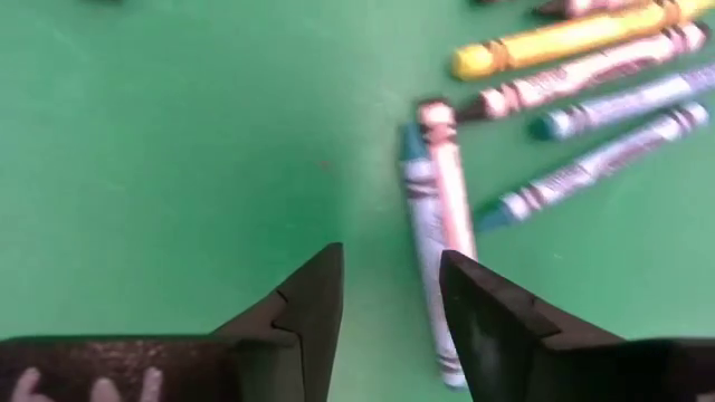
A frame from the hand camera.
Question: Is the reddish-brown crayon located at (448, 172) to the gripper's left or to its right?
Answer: right

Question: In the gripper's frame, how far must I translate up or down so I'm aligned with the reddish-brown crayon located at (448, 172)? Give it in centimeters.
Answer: 2.5 up

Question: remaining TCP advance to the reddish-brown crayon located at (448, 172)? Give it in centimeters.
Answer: 1.0

